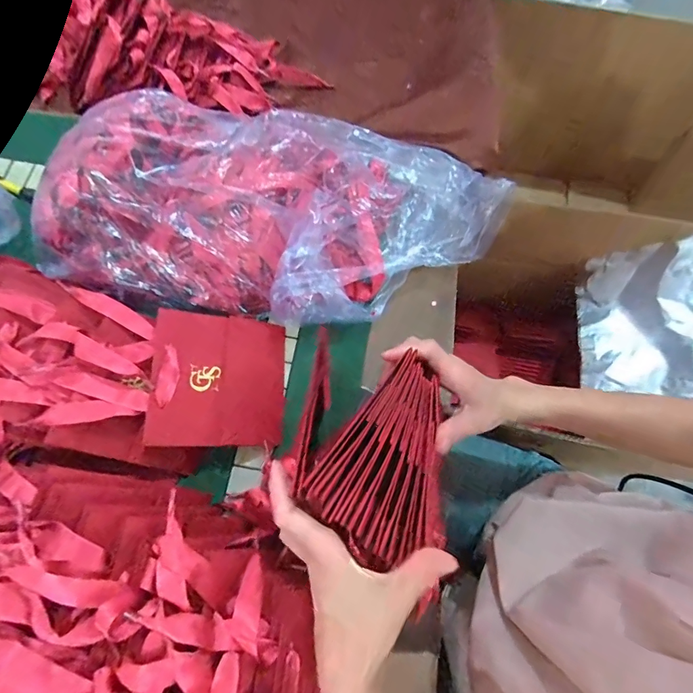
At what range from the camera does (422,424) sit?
1.040ft

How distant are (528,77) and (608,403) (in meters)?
1.04

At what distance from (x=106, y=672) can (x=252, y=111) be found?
2.018 ft

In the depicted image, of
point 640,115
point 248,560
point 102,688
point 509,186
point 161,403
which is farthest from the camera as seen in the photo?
point 640,115

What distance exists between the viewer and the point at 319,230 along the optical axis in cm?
39.8

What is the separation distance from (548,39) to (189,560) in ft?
3.94

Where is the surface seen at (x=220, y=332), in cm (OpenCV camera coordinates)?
(-13.7, -1.5, 42.6)

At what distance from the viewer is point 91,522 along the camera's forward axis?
31.2cm

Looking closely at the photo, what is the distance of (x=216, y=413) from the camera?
16.04 inches

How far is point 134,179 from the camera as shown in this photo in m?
0.39

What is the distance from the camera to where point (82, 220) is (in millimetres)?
381

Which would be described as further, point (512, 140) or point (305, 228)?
point (512, 140)

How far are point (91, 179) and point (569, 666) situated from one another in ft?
1.80

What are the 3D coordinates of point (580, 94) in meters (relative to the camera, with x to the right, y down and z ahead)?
(0.639, -0.689, 1.064)

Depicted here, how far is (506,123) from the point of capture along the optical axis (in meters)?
1.24

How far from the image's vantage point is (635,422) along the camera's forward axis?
37.4cm

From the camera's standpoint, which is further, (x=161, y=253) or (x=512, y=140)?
(x=512, y=140)

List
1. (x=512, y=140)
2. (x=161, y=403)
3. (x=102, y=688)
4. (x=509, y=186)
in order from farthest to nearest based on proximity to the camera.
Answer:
(x=512, y=140) → (x=509, y=186) → (x=161, y=403) → (x=102, y=688)

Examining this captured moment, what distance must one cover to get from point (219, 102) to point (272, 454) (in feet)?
1.53

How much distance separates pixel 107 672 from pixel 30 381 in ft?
0.81

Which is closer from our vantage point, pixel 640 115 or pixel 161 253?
pixel 161 253

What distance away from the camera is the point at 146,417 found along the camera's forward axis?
1.226 ft

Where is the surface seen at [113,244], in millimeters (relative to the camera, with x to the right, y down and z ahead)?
(-236, -103, 395)
